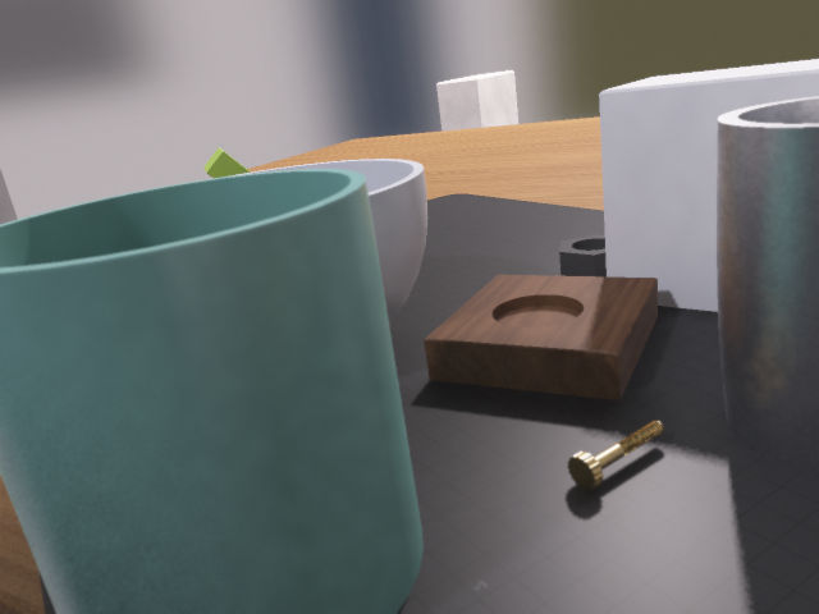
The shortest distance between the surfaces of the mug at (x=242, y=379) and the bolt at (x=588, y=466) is 4.2 centimetres.
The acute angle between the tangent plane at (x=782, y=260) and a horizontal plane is 89°.
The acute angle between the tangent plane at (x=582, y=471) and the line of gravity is 1°.
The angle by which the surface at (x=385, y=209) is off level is 89°.
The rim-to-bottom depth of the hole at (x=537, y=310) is 0.5 centimetres.
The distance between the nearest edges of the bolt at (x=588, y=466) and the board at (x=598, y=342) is 2.5 centimetres.
